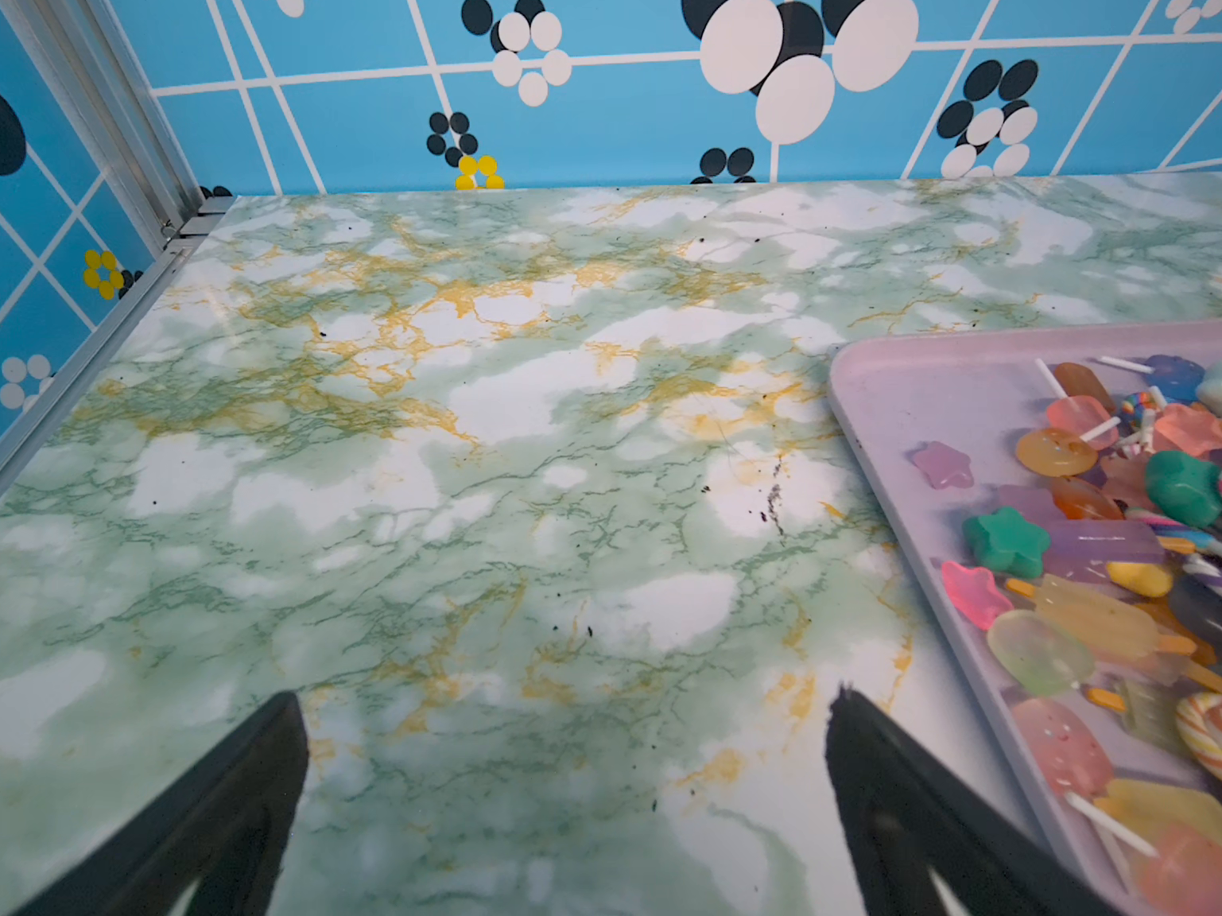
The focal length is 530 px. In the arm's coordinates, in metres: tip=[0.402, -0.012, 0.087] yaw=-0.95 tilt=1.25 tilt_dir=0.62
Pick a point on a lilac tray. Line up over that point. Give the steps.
Lilac tray: at (955, 388)
Where the gripper would land: (559, 816)
Gap right in the picture ≈ 0.185 m
Gap up in the picture ≈ 0.153 m
Picture right, in the arm's axes = (cos(yaw), sin(yaw)) = (cos(-0.95), sin(-0.95)) = (0.582, -0.813)
Picture up, in the arm's axes = (-sin(yaw), cos(yaw)) = (0.813, 0.582)
Move = gap right * picture right + gap up * picture up = 0.185 * (0.582, -0.813) + 0.153 * (0.813, 0.582) = (0.232, -0.061) m
Target = tip + move = (0.402, -0.012) + (0.232, -0.061) = (0.634, -0.073) m
Length of the move = sqrt(0.232^2 + (-0.061)^2) = 0.240 m
Lined up to begin with (within 0.02 m)? 0.240 >= 0.02, so no
